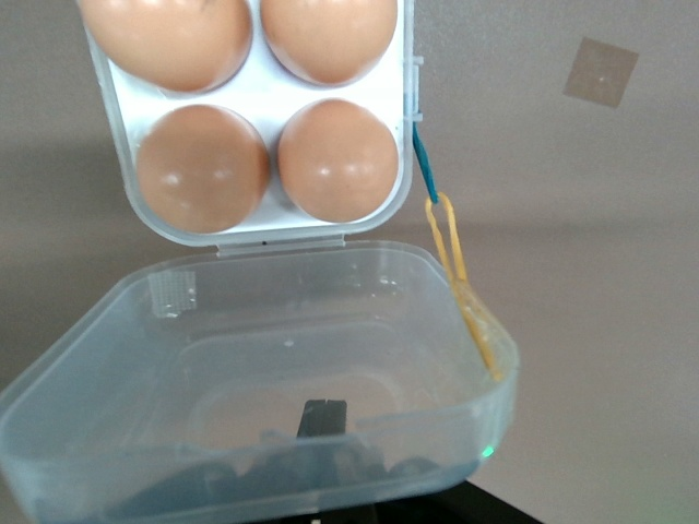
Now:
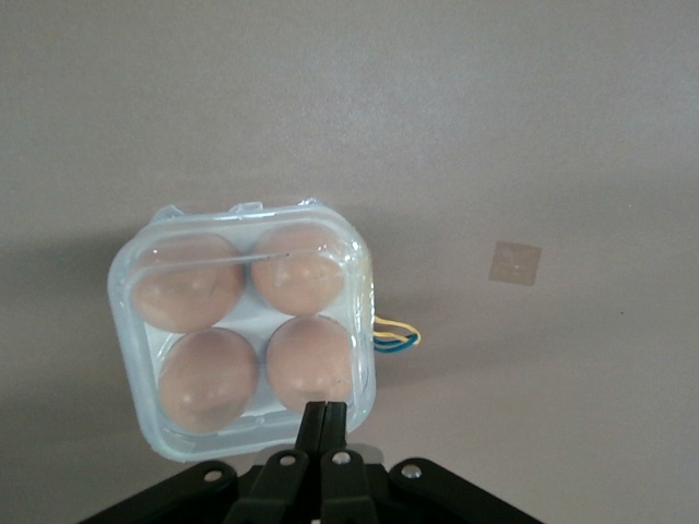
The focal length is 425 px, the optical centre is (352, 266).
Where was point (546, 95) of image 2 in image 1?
out of view
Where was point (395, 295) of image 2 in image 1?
[445, 103]
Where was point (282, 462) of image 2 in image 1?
on the gripper
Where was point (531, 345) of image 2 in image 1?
[600, 188]
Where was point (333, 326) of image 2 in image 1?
[371, 111]
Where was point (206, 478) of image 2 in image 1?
on the gripper
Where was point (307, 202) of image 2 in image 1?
out of view
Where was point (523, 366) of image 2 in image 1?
[586, 214]
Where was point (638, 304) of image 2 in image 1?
out of view
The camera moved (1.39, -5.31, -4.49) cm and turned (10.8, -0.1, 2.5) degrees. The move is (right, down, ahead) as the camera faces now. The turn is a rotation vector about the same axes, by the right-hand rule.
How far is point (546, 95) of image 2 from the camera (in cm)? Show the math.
Match in image 1: out of view, so can't triangulate
Estimated depth: about 23.1 cm
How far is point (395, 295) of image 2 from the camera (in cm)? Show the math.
Match in image 1: (445, 103)
Lens distortion: small
Corrected for the turn = (445, 103) rotated by (-10.8, 0.1, -2.5) degrees = (436, 186)
Parallax in y = 186 - 295 = -109 px
Pixels from centre = 186 - 266 = -80 px
Depth = (focal length * move down - pixels from centre * move ahead) / parallax = (425 * (-5.31) - (-80) * (-4.49)) / (-109) = (-2256.75 - 359.2) / (-109) = -2615.95 / (-109) = 24.0 cm
